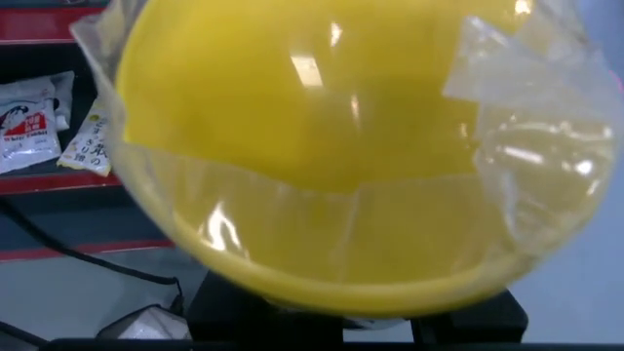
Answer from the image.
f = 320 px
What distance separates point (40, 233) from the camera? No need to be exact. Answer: 110 cm
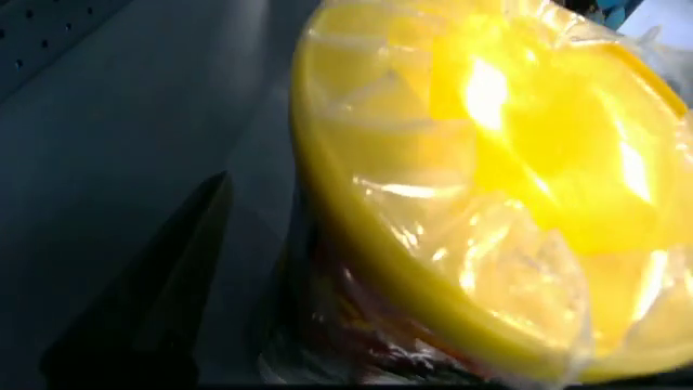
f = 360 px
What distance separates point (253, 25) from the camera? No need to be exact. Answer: 35 cm
